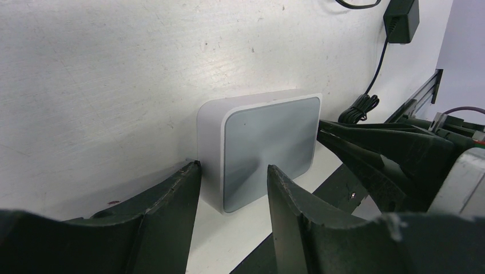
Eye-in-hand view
Is the black adapter brick positioned to the left or right of the gripper in this frame? -> right
How far ahead, along the approach direction, is the black adapter brick from the gripper fingers? -> 7.9 inches
